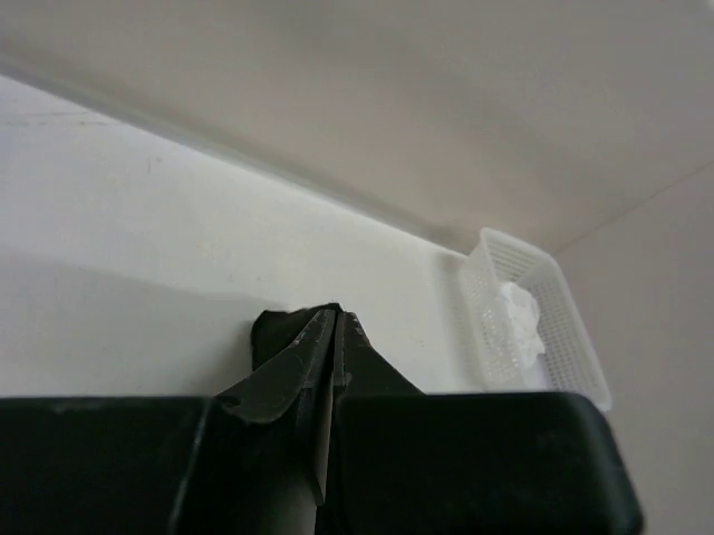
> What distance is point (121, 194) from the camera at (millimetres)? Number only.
553
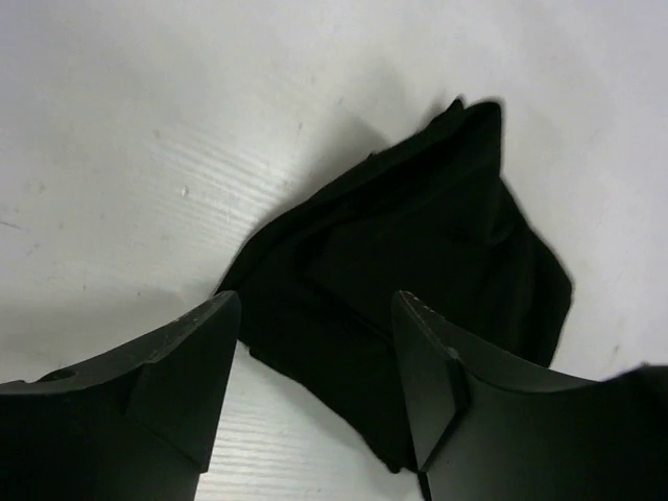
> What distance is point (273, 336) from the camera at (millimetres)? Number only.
193
